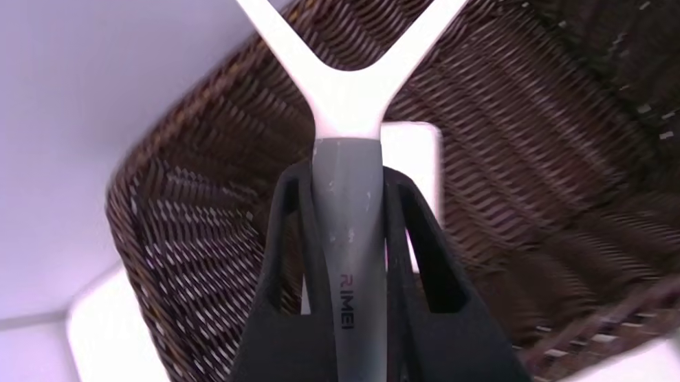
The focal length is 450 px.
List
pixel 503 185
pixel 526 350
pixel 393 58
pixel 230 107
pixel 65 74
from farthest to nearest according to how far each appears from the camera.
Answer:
pixel 503 185
pixel 230 107
pixel 65 74
pixel 526 350
pixel 393 58

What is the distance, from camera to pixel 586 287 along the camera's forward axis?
7.24 inches

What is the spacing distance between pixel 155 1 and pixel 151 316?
16.1 cm

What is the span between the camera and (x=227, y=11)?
0.681 feet

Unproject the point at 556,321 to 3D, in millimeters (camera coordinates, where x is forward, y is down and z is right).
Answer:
(174, 50, 83)

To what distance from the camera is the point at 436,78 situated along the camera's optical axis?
277mm

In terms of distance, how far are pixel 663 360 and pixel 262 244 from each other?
0.792 feet

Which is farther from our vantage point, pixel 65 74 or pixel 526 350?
pixel 65 74

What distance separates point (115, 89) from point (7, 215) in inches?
4.95

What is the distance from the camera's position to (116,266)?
1.300 ft

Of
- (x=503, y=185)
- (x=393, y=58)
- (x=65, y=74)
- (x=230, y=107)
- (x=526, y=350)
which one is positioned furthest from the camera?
(x=503, y=185)

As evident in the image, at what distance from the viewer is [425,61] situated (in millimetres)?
275

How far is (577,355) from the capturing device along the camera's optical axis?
0.530 ft

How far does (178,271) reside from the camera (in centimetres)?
25.5

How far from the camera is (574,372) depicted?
0.163 metres

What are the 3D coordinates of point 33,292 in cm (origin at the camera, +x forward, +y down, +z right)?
(36.1, 8.7, -26.3)

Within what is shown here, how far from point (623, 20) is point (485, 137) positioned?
0.086 meters

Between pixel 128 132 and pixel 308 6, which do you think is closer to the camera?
pixel 308 6

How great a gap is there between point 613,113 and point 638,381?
5.56 inches

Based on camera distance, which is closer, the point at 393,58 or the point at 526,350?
the point at 393,58

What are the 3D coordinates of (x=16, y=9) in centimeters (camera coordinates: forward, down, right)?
(16.6, -7.2, -12.7)

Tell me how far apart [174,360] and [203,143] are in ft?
0.397

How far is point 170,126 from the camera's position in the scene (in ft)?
0.773
